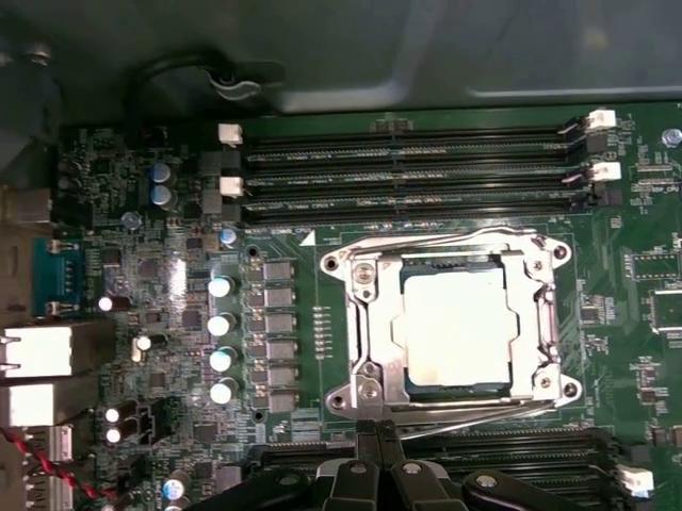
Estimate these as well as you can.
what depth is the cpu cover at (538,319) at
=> Somewhere near 16.6 cm.
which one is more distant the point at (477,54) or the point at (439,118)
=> The point at (439,118), by depth.
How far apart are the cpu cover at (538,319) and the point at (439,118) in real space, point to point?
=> About 9.1 cm.
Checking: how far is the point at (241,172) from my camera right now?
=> It's roughly 15.8 cm from the lens.
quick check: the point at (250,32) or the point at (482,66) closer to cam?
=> The point at (250,32) is closest.
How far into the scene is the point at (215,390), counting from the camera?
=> Maybe 16.2 cm.
